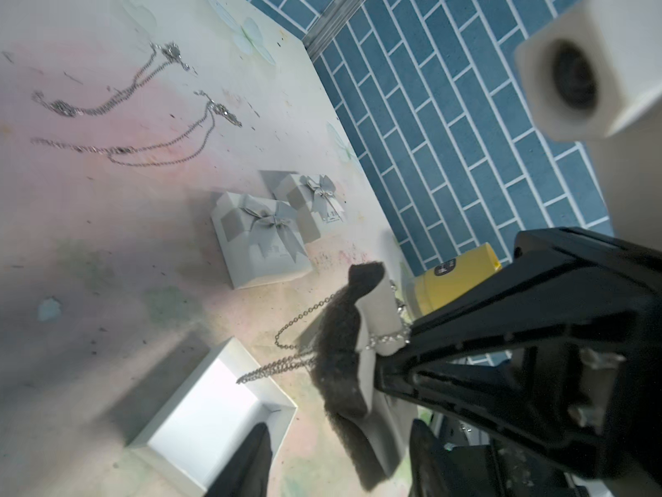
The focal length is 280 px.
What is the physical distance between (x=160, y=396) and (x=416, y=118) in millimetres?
611

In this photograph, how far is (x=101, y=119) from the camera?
0.707ft

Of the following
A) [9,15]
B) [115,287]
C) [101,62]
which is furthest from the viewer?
[101,62]

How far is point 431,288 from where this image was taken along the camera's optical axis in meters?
0.464

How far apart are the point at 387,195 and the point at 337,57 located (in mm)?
309

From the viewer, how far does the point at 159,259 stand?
20.2 cm

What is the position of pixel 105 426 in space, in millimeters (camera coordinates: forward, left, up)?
(144, 118, -87)

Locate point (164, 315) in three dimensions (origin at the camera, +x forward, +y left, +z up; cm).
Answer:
(18.8, 11.1, -4.2)

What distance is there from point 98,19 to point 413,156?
1.692 ft

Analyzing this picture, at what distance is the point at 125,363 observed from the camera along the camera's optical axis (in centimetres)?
16.1

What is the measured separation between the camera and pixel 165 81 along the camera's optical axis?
0.277m

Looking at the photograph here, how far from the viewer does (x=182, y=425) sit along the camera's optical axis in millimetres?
168

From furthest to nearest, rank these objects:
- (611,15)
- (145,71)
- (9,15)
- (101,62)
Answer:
(145,71) > (101,62) > (9,15) > (611,15)

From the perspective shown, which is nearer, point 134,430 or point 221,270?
point 134,430

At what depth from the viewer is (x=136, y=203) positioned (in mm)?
208

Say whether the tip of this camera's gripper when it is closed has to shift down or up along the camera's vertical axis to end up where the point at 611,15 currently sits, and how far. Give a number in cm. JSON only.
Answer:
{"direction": "up", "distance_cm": 10.4}

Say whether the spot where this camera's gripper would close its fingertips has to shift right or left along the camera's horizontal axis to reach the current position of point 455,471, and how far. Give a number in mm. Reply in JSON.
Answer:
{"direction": "right", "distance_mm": 28}

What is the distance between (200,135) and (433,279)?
38.9cm

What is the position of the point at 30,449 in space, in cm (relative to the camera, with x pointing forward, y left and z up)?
(12.3, 13.5, -8.4)

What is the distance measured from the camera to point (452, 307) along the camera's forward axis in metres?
0.104

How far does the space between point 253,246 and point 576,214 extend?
1.859ft

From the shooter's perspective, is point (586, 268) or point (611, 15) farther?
point (586, 268)

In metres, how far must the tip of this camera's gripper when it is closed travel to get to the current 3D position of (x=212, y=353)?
0.137

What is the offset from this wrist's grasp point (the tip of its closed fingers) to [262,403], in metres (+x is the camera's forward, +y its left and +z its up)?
(0.120, 0.056, -0.057)

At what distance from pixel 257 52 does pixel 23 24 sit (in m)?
0.284

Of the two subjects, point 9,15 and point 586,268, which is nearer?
point 586,268

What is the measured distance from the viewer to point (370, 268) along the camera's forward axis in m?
0.104
